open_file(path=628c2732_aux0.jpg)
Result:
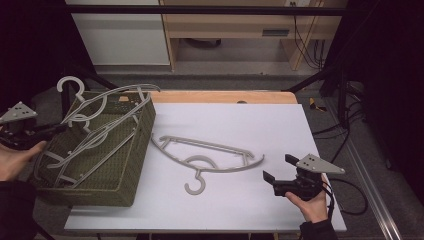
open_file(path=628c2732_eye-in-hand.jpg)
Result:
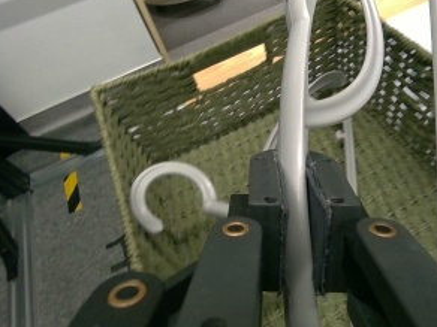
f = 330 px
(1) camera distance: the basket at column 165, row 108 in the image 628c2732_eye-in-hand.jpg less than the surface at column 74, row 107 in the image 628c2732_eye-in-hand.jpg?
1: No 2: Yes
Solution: 2
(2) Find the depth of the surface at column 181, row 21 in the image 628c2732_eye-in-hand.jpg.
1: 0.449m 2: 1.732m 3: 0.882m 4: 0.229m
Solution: 2
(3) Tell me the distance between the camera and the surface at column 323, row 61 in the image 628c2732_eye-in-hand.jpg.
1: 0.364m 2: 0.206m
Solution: 1
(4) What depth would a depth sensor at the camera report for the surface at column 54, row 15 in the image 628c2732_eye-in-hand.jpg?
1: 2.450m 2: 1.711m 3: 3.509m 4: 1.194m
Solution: 4
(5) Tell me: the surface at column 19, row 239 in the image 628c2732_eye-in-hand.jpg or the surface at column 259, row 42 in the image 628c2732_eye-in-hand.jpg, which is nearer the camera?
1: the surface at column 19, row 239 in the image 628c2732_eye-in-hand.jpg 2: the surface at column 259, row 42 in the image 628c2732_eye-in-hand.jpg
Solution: 2
